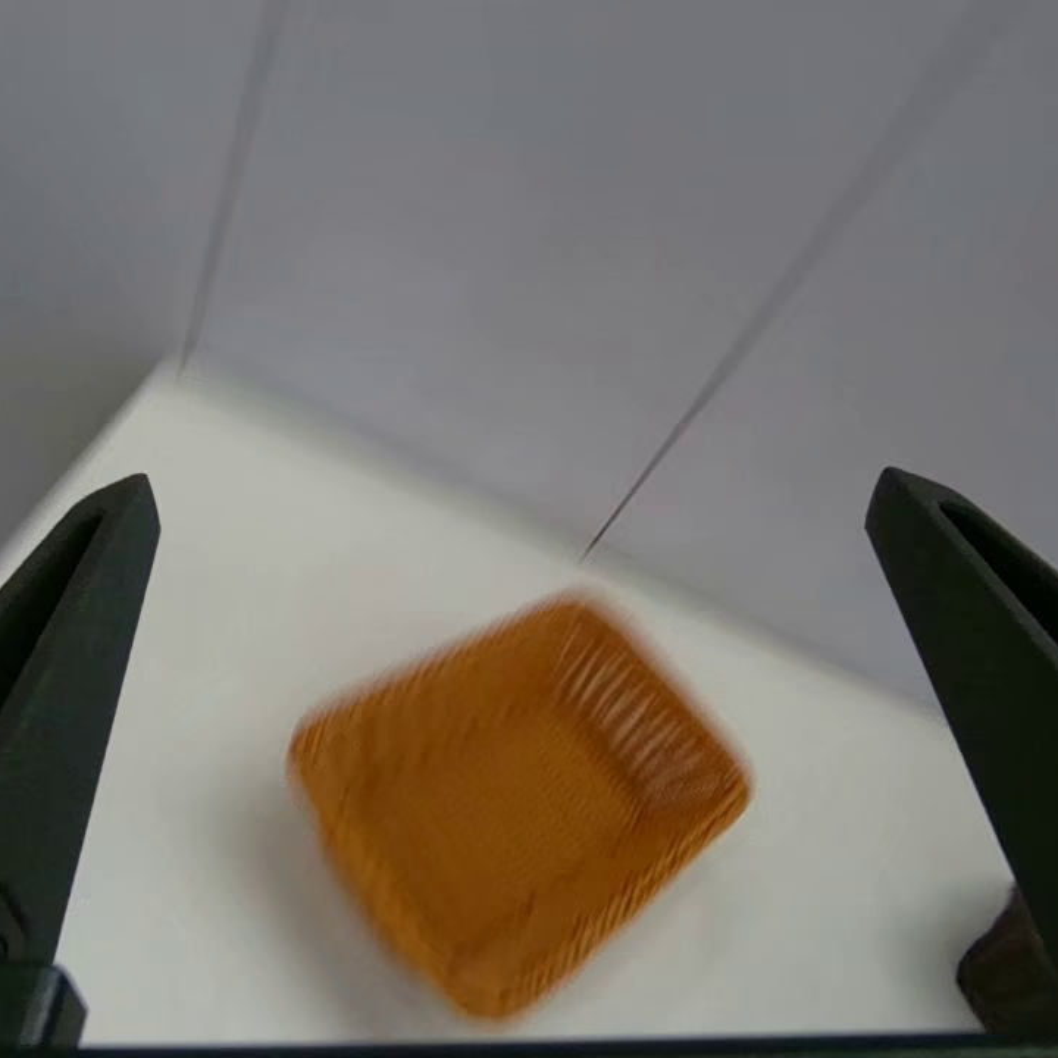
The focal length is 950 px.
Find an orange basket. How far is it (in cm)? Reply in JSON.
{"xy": [517, 801], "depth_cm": 67.7}
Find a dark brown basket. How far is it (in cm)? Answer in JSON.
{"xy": [1001, 977], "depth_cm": 69.5}
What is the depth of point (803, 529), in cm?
80.5
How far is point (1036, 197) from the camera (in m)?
0.590
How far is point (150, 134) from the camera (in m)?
0.673
